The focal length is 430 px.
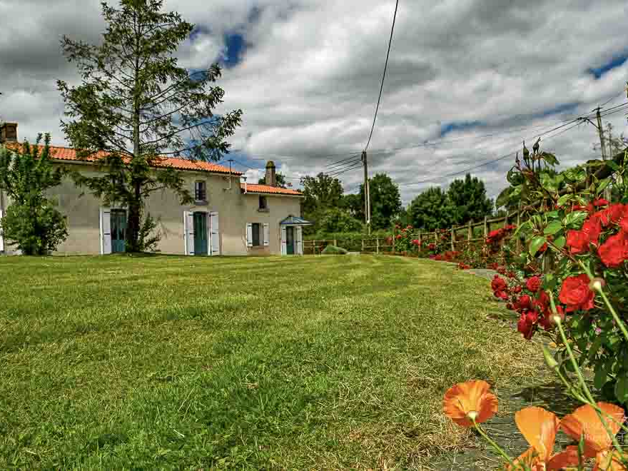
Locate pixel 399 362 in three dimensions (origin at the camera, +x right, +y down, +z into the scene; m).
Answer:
(0.49, 0.72, 2.45)

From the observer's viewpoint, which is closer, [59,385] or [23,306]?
[59,385]

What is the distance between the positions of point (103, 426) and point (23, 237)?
1336 centimetres

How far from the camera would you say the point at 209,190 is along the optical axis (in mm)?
20712

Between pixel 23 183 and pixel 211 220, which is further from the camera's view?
pixel 211 220

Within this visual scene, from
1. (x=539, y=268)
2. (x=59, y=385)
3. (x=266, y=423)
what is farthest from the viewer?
(x=539, y=268)

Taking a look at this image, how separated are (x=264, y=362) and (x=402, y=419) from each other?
0.92 meters

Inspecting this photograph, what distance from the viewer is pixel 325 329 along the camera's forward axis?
10.4 feet

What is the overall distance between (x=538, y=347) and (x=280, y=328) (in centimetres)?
178

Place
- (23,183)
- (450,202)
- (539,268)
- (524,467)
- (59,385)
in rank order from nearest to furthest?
(524,467) → (59,385) → (539,268) → (23,183) → (450,202)

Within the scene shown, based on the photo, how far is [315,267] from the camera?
29.2 ft

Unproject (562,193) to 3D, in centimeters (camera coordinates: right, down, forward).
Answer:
(131, -22, 227)

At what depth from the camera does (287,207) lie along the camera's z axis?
81.8 ft

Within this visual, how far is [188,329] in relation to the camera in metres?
3.24

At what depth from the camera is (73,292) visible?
4.75 m

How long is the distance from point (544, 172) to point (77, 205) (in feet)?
56.7

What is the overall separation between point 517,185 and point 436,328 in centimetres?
165

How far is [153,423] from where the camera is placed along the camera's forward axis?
176 centimetres

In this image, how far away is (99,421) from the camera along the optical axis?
1.82 metres

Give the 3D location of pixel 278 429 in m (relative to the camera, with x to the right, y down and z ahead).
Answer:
(-0.14, 0.77, 1.69)

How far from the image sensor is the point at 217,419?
5.85 feet

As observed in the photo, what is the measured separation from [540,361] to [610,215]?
65.0 inches
